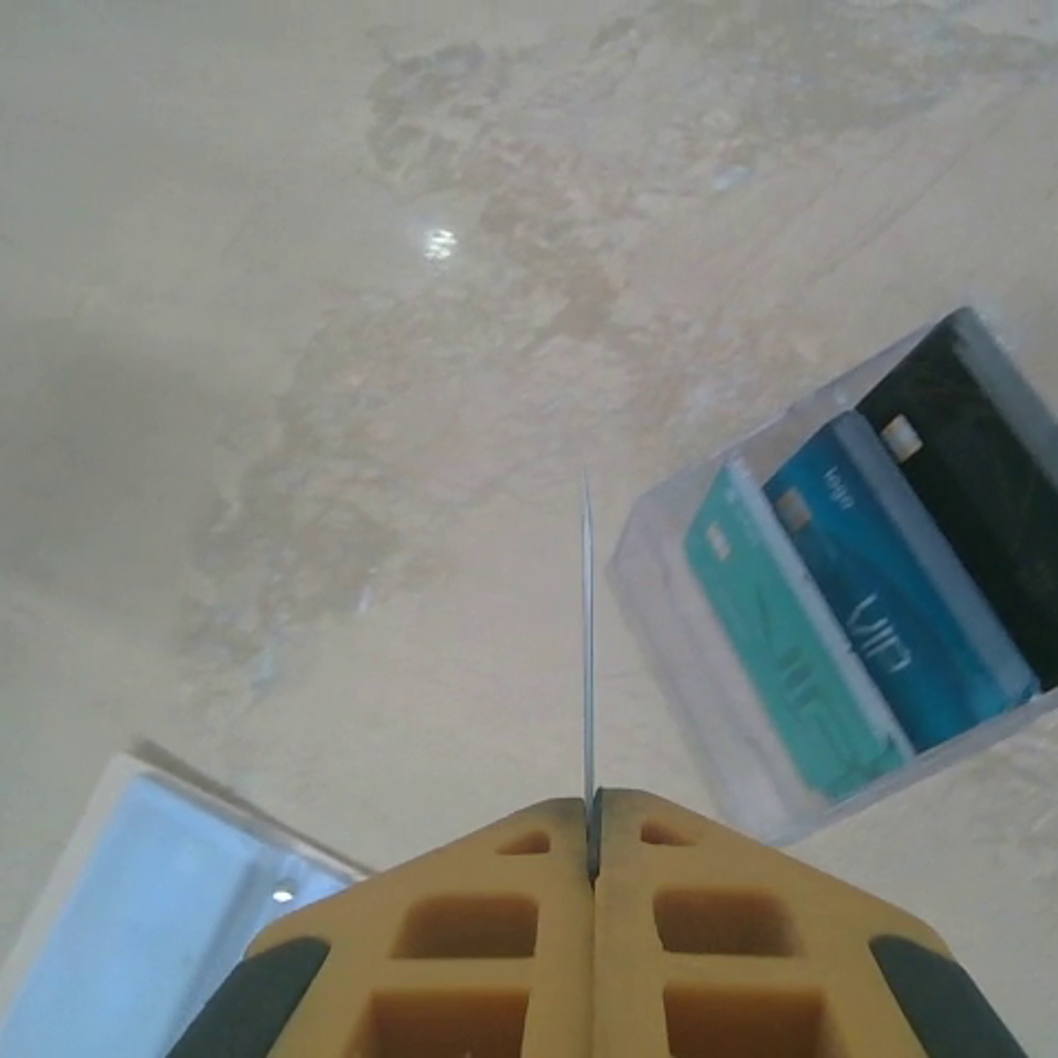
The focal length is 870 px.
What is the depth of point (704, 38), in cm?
37.0
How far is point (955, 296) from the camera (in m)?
0.31
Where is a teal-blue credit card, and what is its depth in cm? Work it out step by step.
Location: (827, 710)
Edge pixels: (703, 501), (867, 781)
Size in pixels = sqrt((867 - 703)**2 + (781 - 501)**2) = 324 px
True size ~ 9.1 cm
Depth = focal length * true size / size in pixels = 870 * 9.1 / 324 = 24.4 cm
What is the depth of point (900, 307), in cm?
31.2
